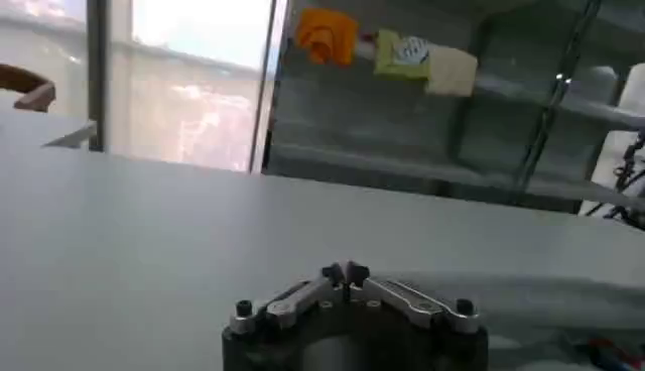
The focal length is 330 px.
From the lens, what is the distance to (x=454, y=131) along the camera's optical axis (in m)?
1.599

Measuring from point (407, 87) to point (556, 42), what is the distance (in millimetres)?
638

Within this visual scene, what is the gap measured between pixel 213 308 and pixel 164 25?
1533mm

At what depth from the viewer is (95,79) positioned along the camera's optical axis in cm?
141.9

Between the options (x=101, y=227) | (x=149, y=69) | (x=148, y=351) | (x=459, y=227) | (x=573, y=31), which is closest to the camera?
(x=148, y=351)

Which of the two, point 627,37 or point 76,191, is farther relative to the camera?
point 627,37

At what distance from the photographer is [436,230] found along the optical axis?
0.478m

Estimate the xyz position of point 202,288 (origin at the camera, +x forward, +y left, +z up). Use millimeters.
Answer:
(256, 94, -76)

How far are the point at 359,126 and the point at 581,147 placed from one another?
52.32 inches

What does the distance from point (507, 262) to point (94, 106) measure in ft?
5.518

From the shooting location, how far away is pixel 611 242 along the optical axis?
2.025ft

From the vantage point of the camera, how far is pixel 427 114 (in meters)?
1.561

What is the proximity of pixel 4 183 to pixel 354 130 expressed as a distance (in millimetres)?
1289

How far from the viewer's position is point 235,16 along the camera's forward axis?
1432 millimetres

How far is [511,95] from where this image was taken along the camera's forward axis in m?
1.256

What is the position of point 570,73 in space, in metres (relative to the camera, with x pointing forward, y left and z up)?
(1.114, -0.836, 0.394)

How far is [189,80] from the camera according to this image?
4.890 feet

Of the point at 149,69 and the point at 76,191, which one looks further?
the point at 149,69

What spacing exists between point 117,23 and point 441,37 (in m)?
1.402

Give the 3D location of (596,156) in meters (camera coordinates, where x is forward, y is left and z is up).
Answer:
(1.901, -1.572, 0.190)

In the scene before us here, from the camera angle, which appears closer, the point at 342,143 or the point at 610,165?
the point at 342,143

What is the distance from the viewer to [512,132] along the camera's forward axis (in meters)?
1.596

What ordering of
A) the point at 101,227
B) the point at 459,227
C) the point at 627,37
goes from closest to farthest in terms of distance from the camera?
the point at 101,227 → the point at 459,227 → the point at 627,37
